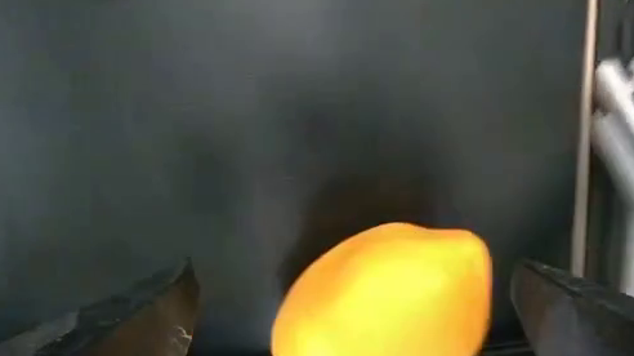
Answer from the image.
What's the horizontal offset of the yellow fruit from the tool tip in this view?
Right 1.0 centimeters.
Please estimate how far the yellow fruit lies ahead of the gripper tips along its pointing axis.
1.7 centimeters.
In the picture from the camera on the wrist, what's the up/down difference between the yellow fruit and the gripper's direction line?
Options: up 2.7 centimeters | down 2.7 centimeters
down 2.7 centimeters
